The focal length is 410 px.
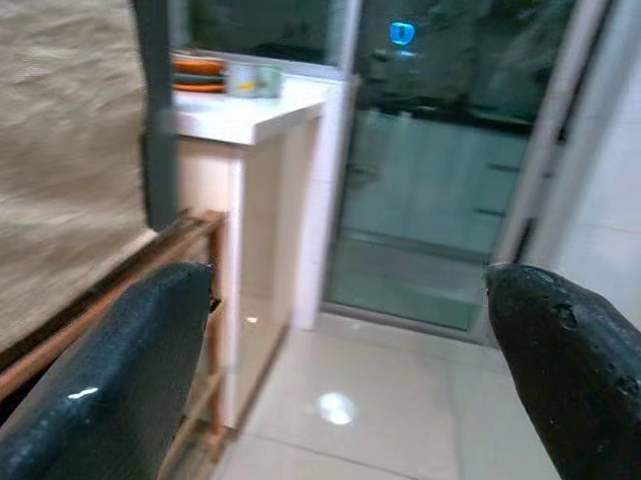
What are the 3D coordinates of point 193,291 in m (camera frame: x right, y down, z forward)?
(-0.028, 0.011, 0.090)

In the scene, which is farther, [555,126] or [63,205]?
[555,126]

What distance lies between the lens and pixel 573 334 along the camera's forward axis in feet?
0.229

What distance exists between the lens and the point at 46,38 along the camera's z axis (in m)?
0.330

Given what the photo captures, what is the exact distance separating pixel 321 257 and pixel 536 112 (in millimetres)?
731

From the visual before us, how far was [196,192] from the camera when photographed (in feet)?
2.451

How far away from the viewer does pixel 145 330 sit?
0.067m

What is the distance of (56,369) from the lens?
0.200ft

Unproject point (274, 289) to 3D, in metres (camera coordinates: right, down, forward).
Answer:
(-0.116, 0.124, 1.040)

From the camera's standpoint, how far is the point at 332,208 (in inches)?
48.25

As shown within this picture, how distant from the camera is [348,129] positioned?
1.206 m

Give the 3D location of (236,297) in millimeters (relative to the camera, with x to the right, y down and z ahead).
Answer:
(-166, 112, 807)

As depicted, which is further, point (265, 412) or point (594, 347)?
point (265, 412)

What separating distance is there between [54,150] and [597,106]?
1.119 m

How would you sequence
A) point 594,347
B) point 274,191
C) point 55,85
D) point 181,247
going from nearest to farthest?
1. point 594,347
2. point 55,85
3. point 181,247
4. point 274,191

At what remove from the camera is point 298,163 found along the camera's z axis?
1008mm

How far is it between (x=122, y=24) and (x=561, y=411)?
0.480m

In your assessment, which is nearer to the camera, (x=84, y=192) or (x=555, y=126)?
(x=84, y=192)

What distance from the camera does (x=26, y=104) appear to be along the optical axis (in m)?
0.325

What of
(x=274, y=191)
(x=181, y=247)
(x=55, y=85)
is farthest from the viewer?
(x=274, y=191)

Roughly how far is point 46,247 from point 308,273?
93.4cm

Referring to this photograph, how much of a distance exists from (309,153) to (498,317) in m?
1.018

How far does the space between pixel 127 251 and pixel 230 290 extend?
0.325 m
